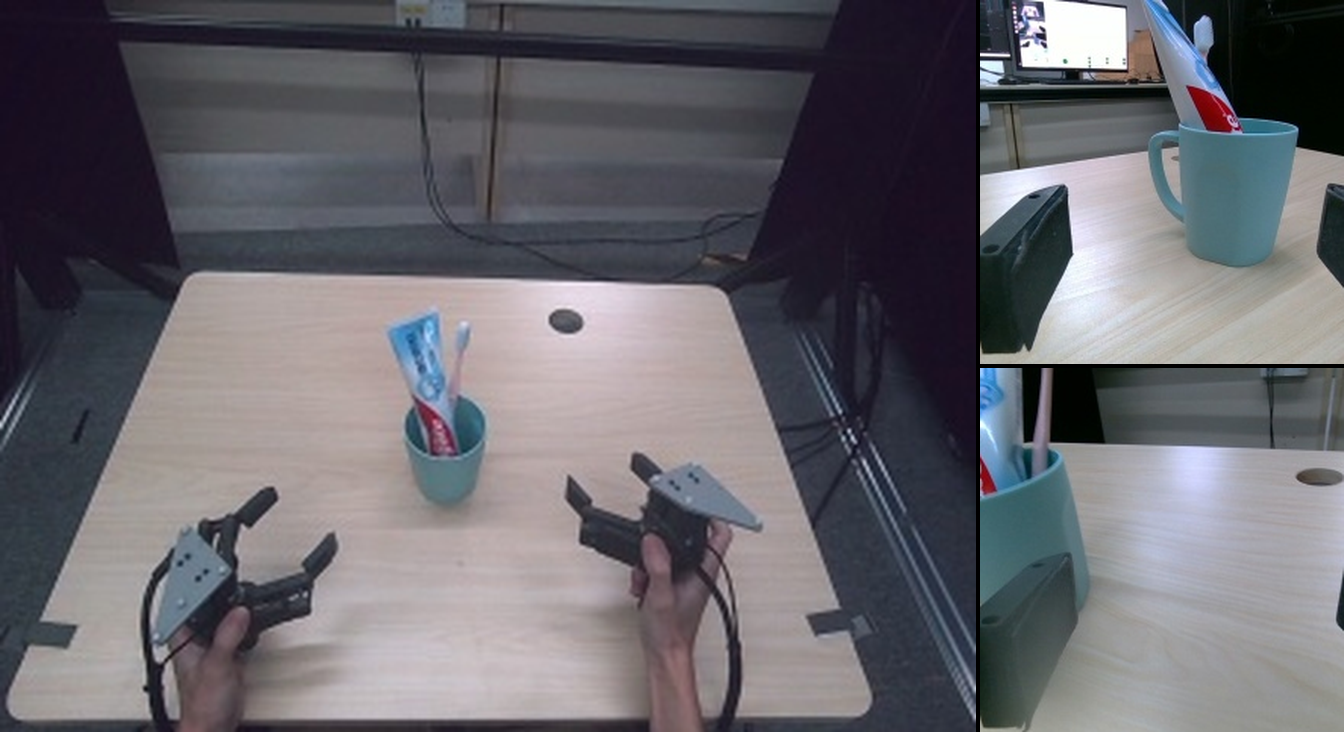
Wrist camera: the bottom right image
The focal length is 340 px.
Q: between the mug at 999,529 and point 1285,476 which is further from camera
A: Point 1285,476
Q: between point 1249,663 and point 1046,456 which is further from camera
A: Point 1046,456
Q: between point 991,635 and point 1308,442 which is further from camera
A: Point 1308,442
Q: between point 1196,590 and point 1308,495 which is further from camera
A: Point 1308,495
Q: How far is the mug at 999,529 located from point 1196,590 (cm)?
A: 13.0 centimetres
